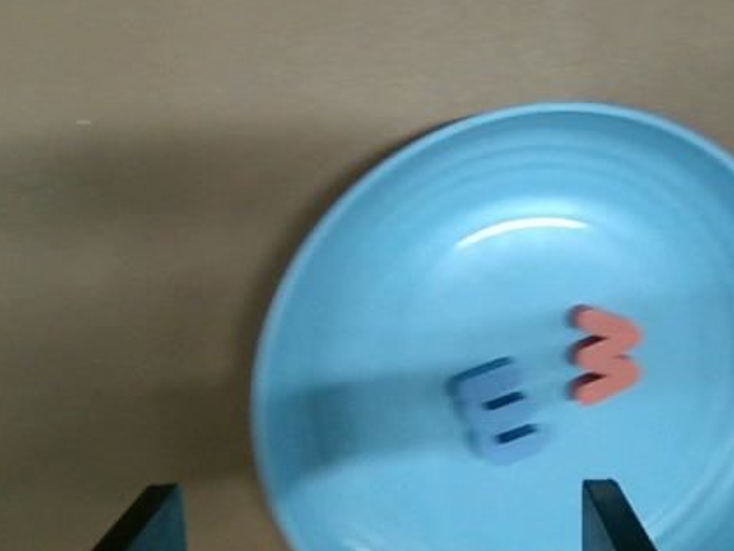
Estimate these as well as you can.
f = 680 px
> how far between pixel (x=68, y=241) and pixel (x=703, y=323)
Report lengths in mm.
Roughly 222 millimetres
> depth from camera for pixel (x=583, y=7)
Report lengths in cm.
Roughly 22.1 centimetres
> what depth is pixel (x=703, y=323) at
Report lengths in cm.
Roughly 23.8 centimetres
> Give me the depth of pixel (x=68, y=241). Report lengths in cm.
Roughly 22.8 centimetres
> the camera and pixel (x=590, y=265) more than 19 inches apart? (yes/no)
No
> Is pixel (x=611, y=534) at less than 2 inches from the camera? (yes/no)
No
